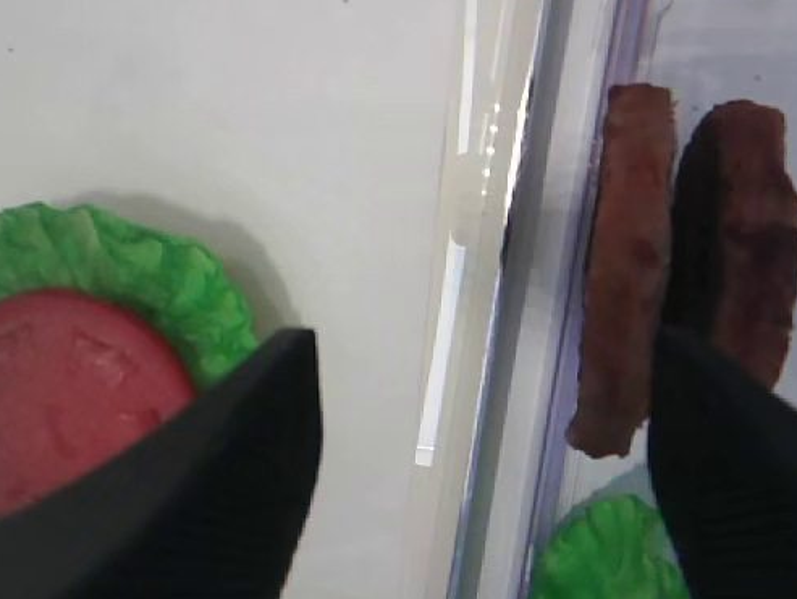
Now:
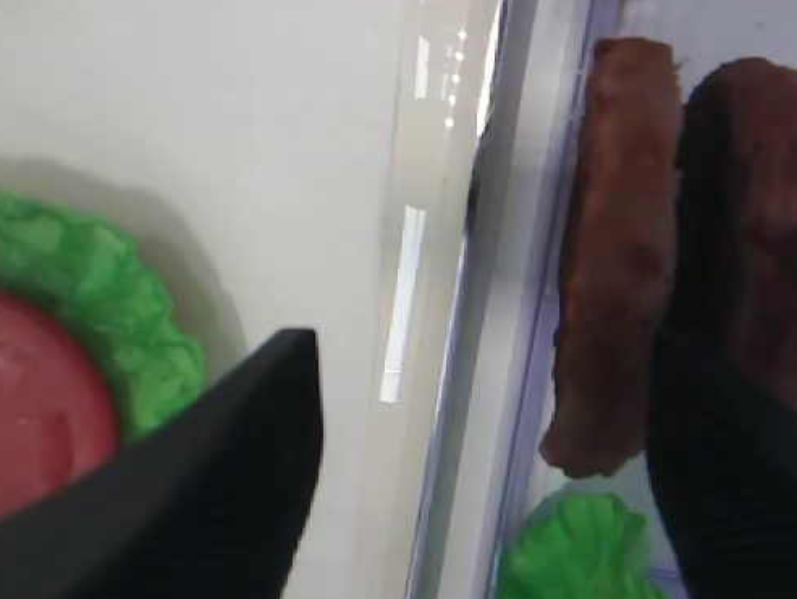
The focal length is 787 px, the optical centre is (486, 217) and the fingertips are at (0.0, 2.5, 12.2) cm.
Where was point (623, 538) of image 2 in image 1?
[641, 533]
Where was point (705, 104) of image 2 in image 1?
[702, 139]
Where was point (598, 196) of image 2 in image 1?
[608, 203]
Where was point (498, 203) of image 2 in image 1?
[530, 232]
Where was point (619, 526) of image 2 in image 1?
[639, 523]
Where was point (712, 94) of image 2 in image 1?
[707, 130]
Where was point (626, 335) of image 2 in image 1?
[631, 316]
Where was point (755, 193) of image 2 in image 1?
[735, 201]
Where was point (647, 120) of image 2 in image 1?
[647, 144]
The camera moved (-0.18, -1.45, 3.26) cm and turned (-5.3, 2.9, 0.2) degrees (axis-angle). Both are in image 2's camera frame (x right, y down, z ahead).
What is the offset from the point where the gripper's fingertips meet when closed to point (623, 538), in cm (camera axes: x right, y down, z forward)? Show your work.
In image 1: (641, 533)
Lens distortion: small
With the camera's turn undone = (641, 533) rotated by (5.3, -2.9, -0.2) degrees = (597, 449)
Disparity in y = 449 - 538 = -89 px
Pixels from centre = 449 - 217 = 232 px
Depth = (focal length * move down - pixels from centre * move ahead) / disparity = (787 * (-1.45) - 232 * 3.26) / (-89) = (-1141.15 - 756.32) / (-89) = -1897.47 / (-89) = 21.3 cm
Right of the camera = (x - centre x) * depth / focal length = (623 - 486) * 21.3 / 787 = 3.7 cm
Down from the camera = (y - centre y) * depth / focal length = (538 - 217) * 21.3 / 787 = 8.7 cm
Offset = (right, down, depth) - fingertips = (3.7, 8.7, 21.3) - (0.0, 2.5, 12.2) = (3.7, 6.2, 9.1) cm
Between the fingers? no
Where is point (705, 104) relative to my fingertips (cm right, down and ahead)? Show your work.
In image 1: (702, 139)
Lens distortion: small
With the camera's turn undone = (702, 139) rotated by (5.3, -2.9, -0.2) degrees = (662, 65)
Disparity in x = 662 - 705 = -43 px
Pixels from centre = 662 - 486 = 176 px
Depth = (focal length * move right - pixels from centre * move ahead) / disparity = (787 * (-0.18) - 176 * 3.26) / (-43) = (-141.66 - 573.76) / (-43) = -715.42 / (-43) = 16.6 cm
Right of the camera = (x - centre x) * depth / focal length = (705 - 486) * 16.6 / 787 = 4.6 cm
Down from the camera = (y - centre y) * depth / focal length = (104 - 217) * 16.6 / 787 = -2.4 cm
Offset = (right, down, depth) - fingertips = (4.6, -2.4, 16.6) - (0.0, 2.5, 12.2) = (4.6, -4.9, 4.4) cm
Between the fingers? no
